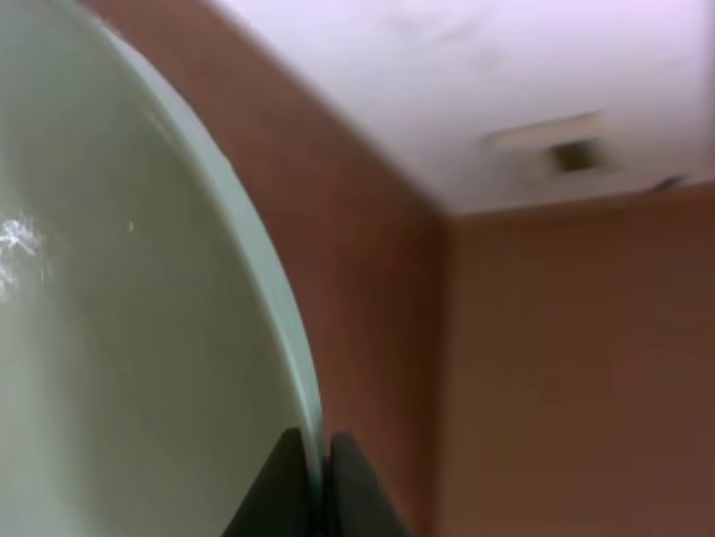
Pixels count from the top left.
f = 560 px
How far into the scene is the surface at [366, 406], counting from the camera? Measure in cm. ~68.0 cm
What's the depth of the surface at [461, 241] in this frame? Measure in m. ~0.935 m
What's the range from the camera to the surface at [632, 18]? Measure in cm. ~48.7 cm
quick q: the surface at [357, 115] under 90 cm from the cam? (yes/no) Yes
